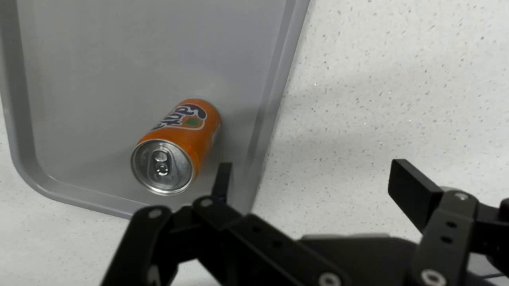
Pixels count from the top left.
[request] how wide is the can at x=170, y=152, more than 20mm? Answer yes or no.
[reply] yes
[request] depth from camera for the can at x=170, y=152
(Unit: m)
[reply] Its depth is about 0.232m.
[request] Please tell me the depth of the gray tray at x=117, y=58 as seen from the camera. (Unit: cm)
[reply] It's 31.0cm away.
